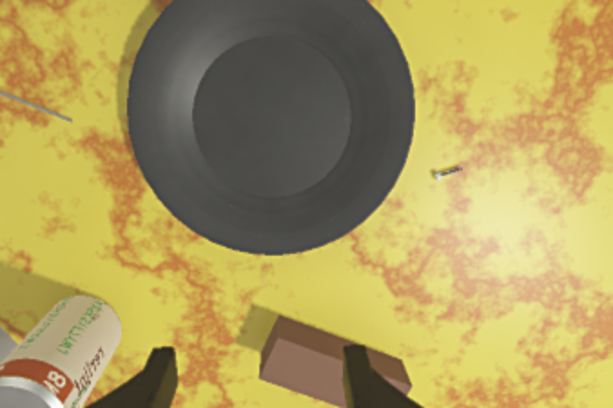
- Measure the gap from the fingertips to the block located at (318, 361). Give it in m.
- 0.280 metres
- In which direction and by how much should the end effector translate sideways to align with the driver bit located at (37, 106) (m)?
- 0.189 metres to the left
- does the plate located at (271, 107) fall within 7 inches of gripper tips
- No
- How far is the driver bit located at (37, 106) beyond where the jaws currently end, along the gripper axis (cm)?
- 26.1 centimetres
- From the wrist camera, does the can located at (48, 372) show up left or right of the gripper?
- Left
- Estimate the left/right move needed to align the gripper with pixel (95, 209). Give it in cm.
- 15.5 centimetres to the left
